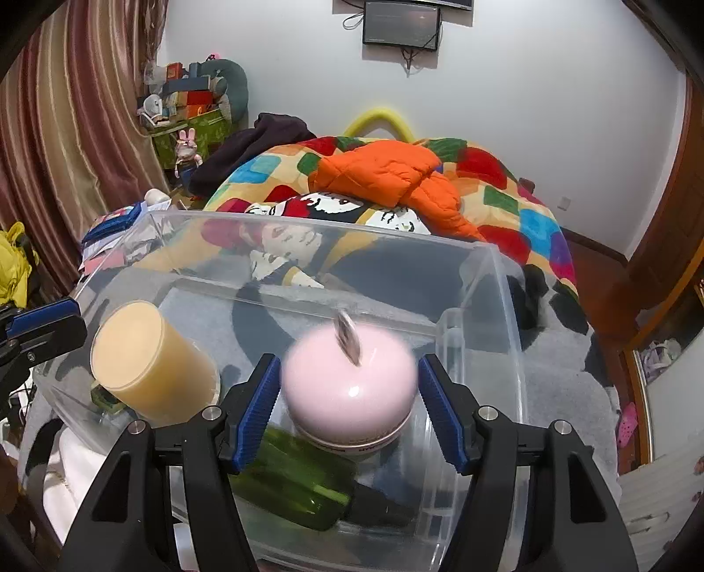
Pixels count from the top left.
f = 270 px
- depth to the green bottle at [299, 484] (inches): 4
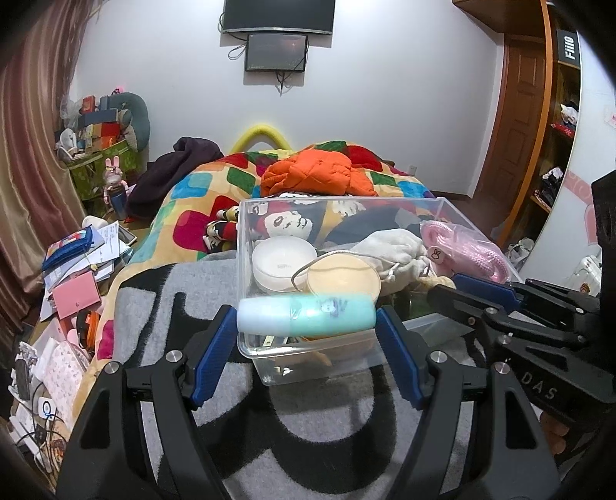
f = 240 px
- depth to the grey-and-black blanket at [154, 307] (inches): 8
